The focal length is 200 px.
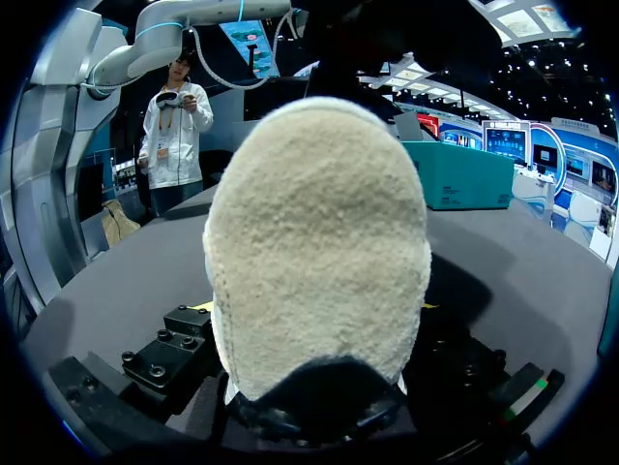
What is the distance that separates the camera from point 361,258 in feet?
0.16

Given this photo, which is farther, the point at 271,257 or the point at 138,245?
the point at 138,245

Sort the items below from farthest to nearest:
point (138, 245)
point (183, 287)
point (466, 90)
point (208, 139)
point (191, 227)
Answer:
point (466, 90) → point (208, 139) → point (191, 227) → point (138, 245) → point (183, 287)

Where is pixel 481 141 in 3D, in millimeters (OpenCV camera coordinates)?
(5316, -2569, 4504)

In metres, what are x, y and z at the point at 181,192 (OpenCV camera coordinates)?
(-0.877, -0.203, 1.148)

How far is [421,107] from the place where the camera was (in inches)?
188.60

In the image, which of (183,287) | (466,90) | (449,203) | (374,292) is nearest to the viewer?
(374,292)

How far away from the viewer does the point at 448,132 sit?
4557 mm

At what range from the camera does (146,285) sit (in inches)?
6.25

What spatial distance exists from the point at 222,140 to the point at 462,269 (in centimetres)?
272.3

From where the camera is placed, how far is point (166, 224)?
0.34 meters

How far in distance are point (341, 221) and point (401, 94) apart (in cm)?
665.9

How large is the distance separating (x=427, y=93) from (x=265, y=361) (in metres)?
7.04

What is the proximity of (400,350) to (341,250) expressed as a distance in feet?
0.13

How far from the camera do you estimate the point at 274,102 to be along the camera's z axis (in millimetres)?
2314

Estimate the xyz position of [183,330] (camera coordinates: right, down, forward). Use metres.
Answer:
(-0.054, 0.045, 0.064)

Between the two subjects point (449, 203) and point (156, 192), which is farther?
point (156, 192)

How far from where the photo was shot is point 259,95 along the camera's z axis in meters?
2.27

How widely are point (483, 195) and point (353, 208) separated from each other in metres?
0.50

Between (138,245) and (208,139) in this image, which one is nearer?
(138,245)

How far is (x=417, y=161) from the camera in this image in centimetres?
41.7

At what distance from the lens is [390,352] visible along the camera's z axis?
0.05 m

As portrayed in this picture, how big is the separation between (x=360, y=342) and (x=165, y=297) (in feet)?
0.61
